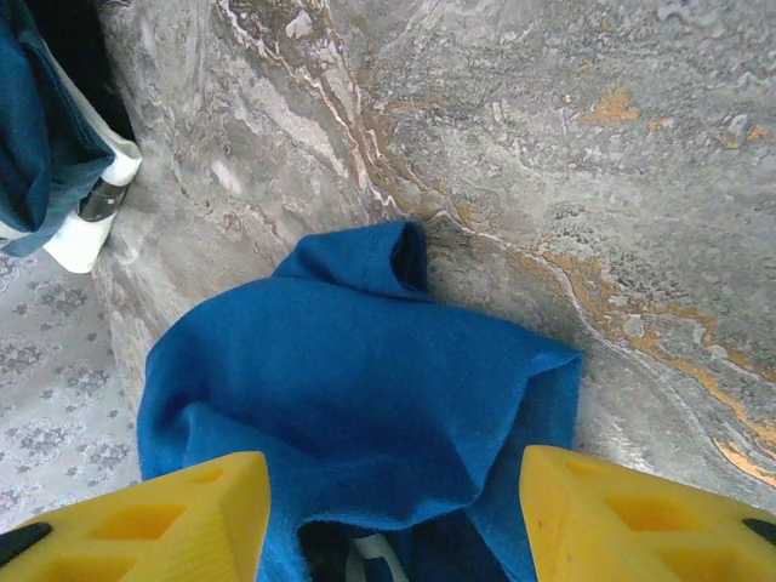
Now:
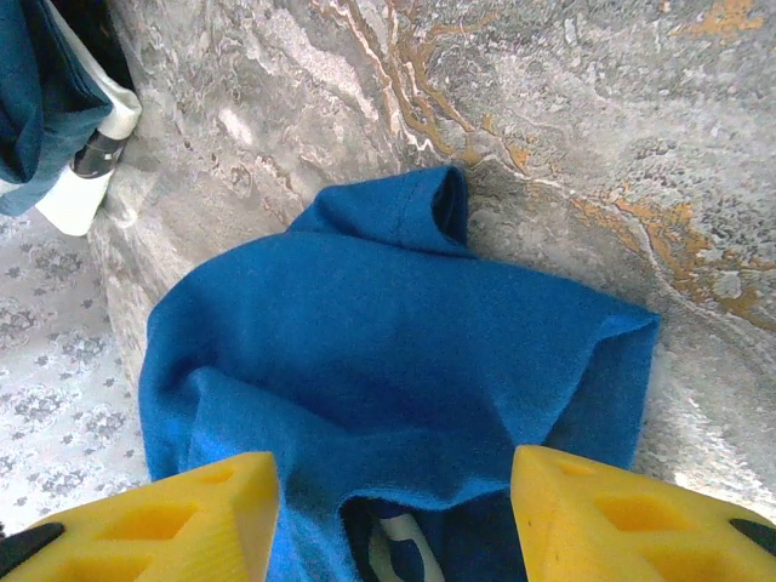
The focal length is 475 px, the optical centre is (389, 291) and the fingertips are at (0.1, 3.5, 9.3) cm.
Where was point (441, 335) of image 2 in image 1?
[402, 371]
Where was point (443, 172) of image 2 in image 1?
[401, 227]
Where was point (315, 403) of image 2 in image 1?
[292, 435]
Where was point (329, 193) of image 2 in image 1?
[308, 242]
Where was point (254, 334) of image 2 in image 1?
[242, 371]
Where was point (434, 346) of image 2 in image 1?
[396, 381]
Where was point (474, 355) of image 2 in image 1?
[430, 389]
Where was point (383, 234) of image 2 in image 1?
[352, 281]
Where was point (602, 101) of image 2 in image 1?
[526, 170]
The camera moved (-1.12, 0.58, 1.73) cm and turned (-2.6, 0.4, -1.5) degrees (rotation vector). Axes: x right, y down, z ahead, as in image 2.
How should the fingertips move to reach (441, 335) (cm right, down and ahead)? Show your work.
In image 1: (402, 371)
Lens distortion: small
With the camera's turn undone = (402, 371) rotated by (2.6, -0.4, 1.5) degrees = (397, 349)
Shift in x = 397 - 441 = -44 px
Pixels from centre = 397 - 389 = 8 px
Depth = (focal length * move right - pixels from centre * move ahead) / shift = (475 * (-1.12) - 8 * 1.73) / (-44) = (-532 - 13.84) / (-44) = -545.84 / (-44) = 12.4 cm
Right of the camera = (x - centre x) * depth / focal length = (441 - 389) * 12.4 / 475 = 1.4 cm
Down from the camera = (y - centre y) * depth / focal length = (335 - 291) * 12.4 / 475 = 1.1 cm
Offset = (right, down, depth) - fingertips = (1.4, 1.1, 12.4) - (0.1, 3.5, 9.3) = (1.3, -2.4, 3.1) cm
Between the fingers? no
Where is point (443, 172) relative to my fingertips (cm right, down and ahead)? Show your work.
In image 1: (401, 227)
Lens distortion: small
With the camera's turn undone = (401, 227) rotated by (2.6, -0.4, 1.5) degrees = (400, 205)
Shift in x = 400 - 443 = -43 px
Pixels from centre = 400 - 389 = 11 px
Depth = (focal length * move right - pixels from centre * move ahead) / shift = (475 * (-1.12) - 11 * 1.73) / (-43) = (-532 - 19.03) / (-43) = -551.03 / (-43) = 12.8 cm
Right of the camera = (x - centre x) * depth / focal length = (443 - 389) * 12.8 / 475 = 1.5 cm
Down from the camera = (y - centre y) * depth / focal length = (172 - 291) * 12.8 / 475 = -3.2 cm
Offset = (right, down, depth) - fingertips = (1.5, -3.2, 12.8) - (0.1, 3.5, 9.3) = (1.4, -6.7, 3.5) cm
Between the fingers? no
